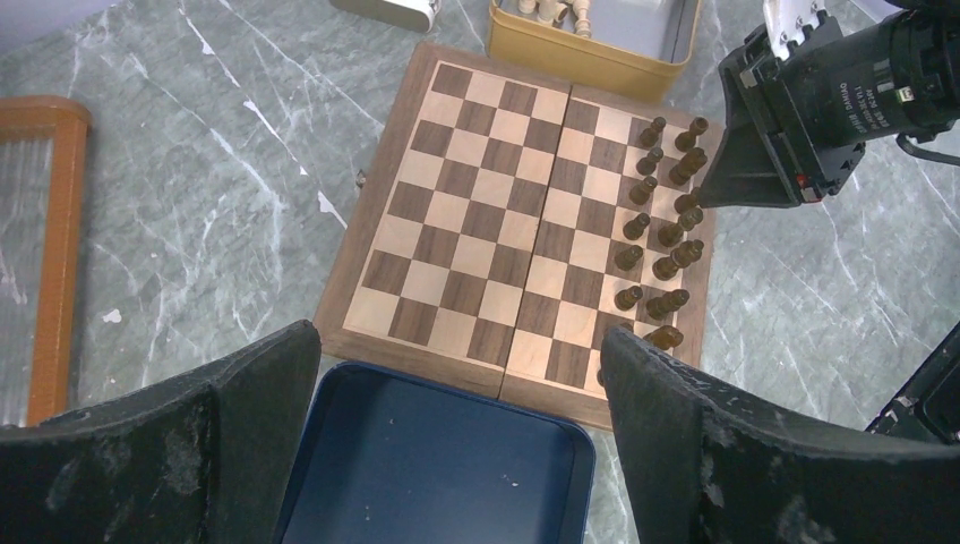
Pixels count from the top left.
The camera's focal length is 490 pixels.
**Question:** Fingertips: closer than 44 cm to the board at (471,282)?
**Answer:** yes

